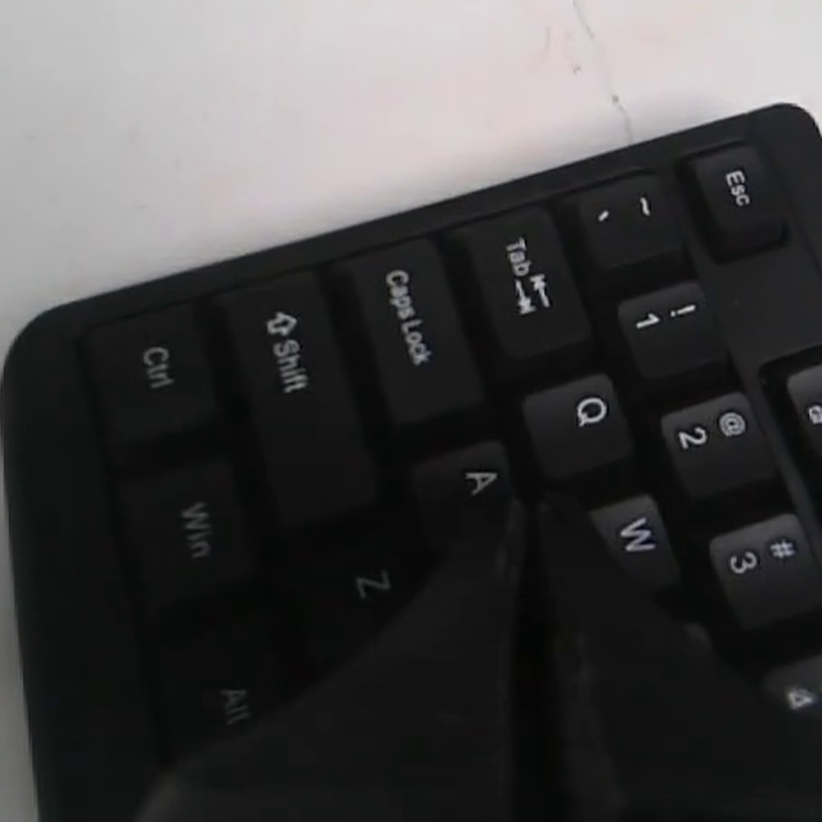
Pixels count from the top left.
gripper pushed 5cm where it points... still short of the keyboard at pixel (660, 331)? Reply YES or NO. NO
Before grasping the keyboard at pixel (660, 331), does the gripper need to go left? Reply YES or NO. NO
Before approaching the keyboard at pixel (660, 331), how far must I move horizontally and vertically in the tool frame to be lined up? 2.1cm to the right, 3.1cm up
